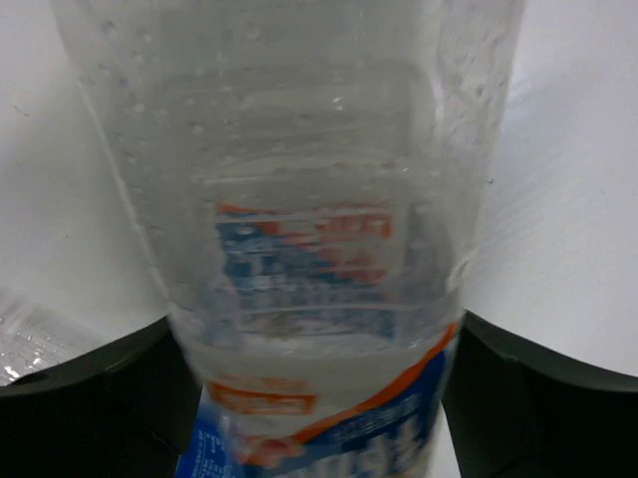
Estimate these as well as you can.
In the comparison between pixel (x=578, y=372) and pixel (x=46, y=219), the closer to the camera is pixel (x=578, y=372).
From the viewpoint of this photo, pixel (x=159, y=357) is 9.6 cm away.
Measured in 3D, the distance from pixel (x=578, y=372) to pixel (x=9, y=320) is 18.9 cm.
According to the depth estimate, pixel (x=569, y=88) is 10.6 cm from the camera.
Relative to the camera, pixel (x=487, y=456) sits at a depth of 9.1 cm.
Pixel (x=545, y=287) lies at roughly 15.1 cm from the camera.
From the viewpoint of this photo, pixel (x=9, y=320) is 15.2 cm away.
